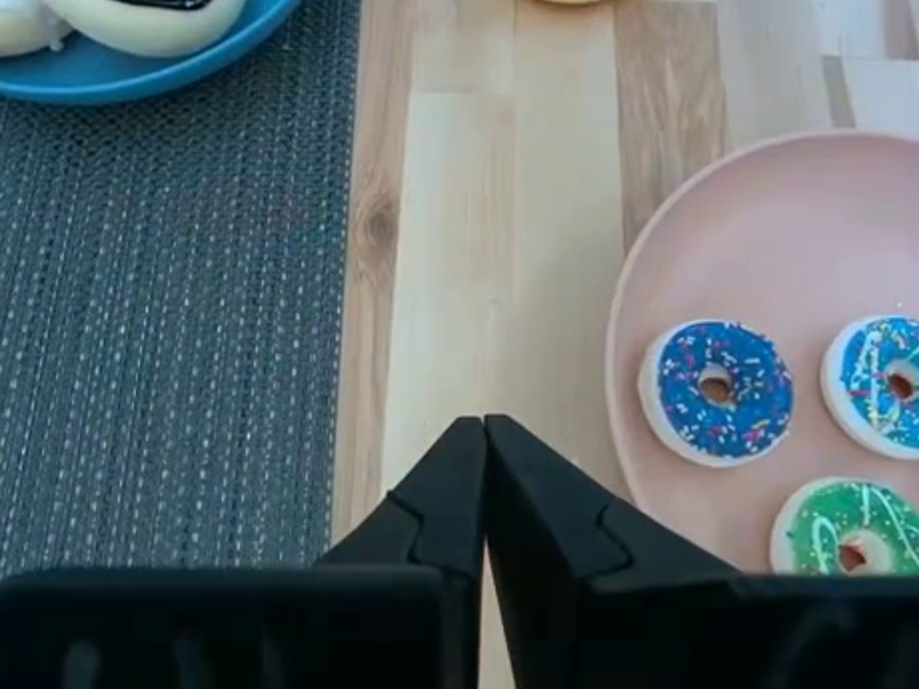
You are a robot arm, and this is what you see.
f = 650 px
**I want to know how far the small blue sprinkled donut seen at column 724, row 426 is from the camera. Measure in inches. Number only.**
8.1

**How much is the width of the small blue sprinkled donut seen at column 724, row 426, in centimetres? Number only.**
4.9

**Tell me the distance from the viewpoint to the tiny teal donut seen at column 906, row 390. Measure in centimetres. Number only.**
21.7

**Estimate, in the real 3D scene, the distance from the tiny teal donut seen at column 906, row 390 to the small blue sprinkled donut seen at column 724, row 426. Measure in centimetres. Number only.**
6.8

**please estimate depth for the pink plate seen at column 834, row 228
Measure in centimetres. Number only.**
24.5

